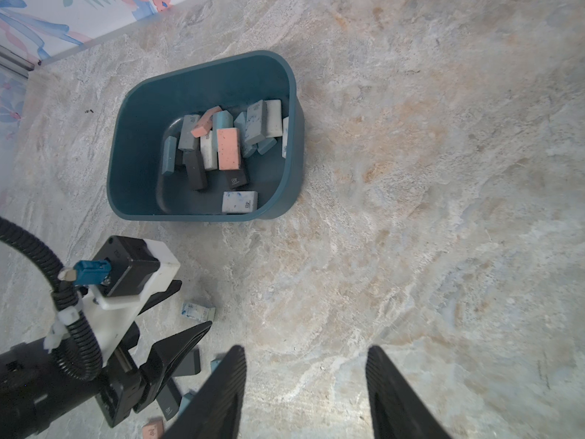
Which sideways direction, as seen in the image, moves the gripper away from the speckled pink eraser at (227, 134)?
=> Right
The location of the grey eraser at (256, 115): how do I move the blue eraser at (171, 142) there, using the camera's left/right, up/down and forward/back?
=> 11.9 cm to the right, then 1.7 cm up, then 4.1 cm back
